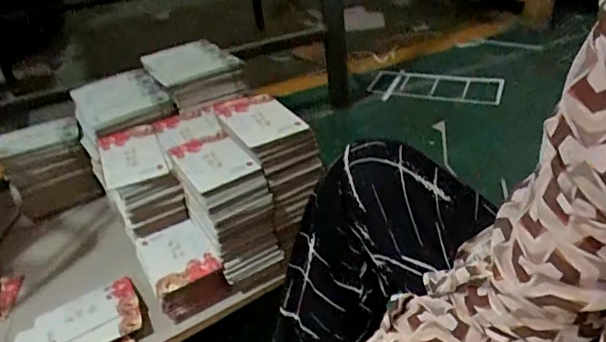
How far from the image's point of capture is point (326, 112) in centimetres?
143.2

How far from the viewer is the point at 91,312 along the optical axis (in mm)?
675

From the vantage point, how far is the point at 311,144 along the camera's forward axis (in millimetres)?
649

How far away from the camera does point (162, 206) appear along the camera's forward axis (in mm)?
711

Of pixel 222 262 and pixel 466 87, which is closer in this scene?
pixel 222 262

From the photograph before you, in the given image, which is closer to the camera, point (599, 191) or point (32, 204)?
point (599, 191)

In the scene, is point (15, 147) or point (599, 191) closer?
point (599, 191)

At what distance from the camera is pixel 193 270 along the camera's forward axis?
2.149 feet

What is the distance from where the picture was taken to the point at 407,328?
35.9 centimetres

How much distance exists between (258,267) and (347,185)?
0.30 metres

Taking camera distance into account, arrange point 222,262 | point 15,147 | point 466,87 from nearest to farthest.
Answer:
point 222,262 → point 15,147 → point 466,87

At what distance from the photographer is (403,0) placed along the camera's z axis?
7.271 feet

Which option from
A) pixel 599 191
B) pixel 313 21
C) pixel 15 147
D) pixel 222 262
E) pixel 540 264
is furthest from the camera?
pixel 313 21

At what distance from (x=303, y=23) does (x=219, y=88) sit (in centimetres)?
52.7

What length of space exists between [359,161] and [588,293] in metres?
0.21

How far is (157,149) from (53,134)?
0.26 meters

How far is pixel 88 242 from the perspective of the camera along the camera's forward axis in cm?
83.8

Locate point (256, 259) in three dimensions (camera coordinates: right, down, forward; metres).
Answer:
(-0.068, 0.128, 0.680)

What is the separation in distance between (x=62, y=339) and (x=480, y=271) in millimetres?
565

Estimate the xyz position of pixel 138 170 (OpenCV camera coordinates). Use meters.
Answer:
(-0.241, -0.001, 0.686)

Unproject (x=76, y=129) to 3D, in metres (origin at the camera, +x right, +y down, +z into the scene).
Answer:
(-0.407, -0.075, 0.843)

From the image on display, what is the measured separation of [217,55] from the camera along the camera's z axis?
83.5 centimetres

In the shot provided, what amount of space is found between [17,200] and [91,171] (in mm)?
146
